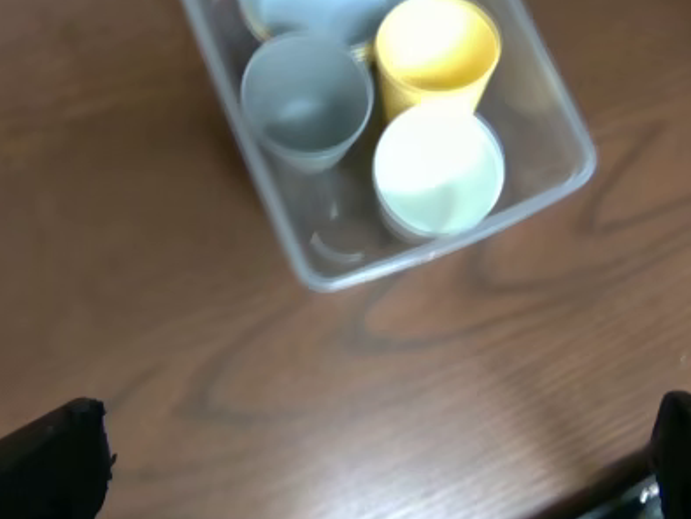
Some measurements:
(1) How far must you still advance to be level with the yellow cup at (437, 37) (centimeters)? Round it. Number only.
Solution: 31
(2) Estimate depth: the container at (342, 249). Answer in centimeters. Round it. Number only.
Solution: 41
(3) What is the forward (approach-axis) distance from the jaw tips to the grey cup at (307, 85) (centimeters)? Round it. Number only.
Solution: 31
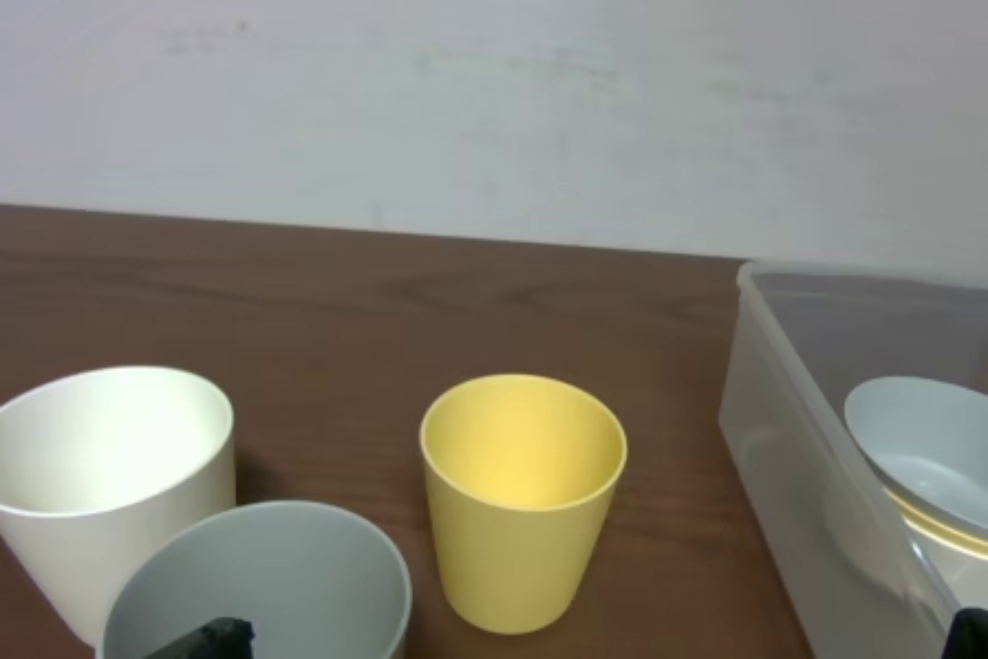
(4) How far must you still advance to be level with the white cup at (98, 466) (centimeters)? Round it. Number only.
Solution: 16
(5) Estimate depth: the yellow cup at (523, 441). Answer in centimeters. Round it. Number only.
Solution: 30
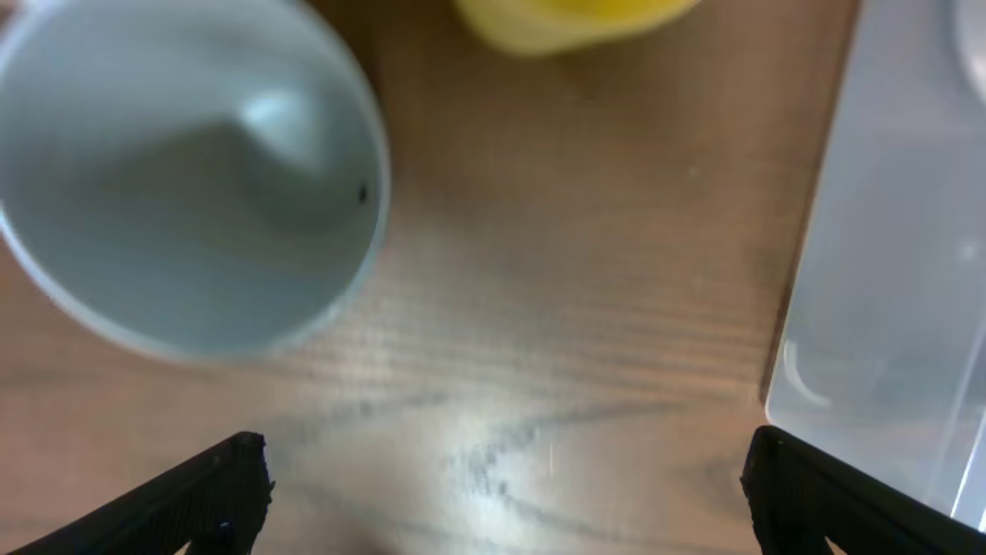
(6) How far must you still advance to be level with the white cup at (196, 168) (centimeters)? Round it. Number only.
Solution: 9
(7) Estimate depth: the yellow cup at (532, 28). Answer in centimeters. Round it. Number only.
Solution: 18
